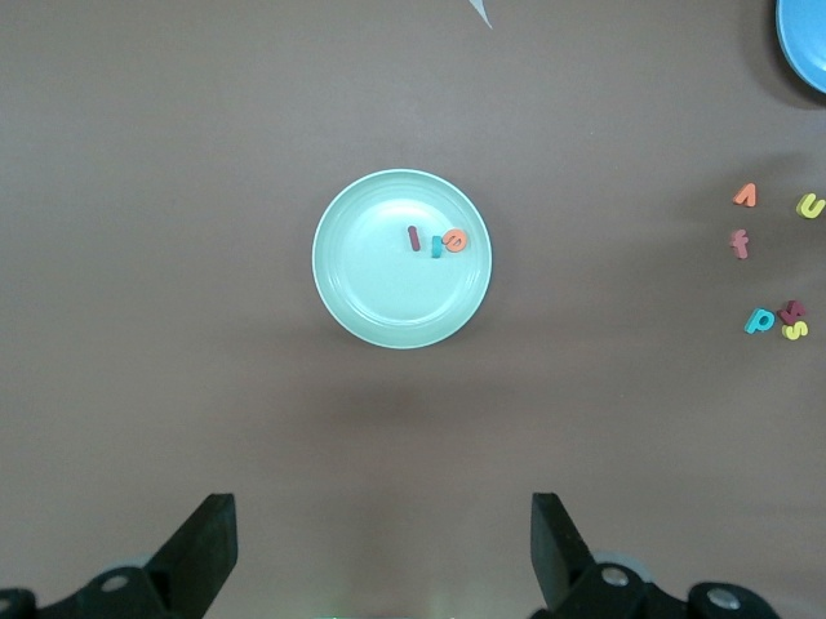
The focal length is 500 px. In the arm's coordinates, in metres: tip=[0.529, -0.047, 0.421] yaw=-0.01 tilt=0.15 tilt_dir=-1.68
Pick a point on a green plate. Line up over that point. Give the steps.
Green plate: pixel (400, 297)
Where the gripper would land: (412, 284)
Error right in the picture ~ -0.014 m
Error up in the picture ~ -0.014 m
Picture right, in the arm's axes = (cos(yaw), sin(yaw)) = (cos(-0.01), sin(-0.01)) = (1.000, -0.010)
Picture up, in the arm's axes = (-sin(yaw), cos(yaw)) = (0.010, 1.000)
Move = error right * picture right + error up * picture up = -0.014 * (1.000, -0.010) + (-0.014) * (0.010, 1.000) = (-0.014, -0.014) m
New position = tip + move = (0.529, -0.047) + (-0.014, -0.014) = (0.515, -0.061) m
Distance to move = sqrt((-0.014)**2 + (-0.014)**2) = 0.01980 m
Lined up before moving (within 0.02 m)? 0.01980 < 0.02, so yes
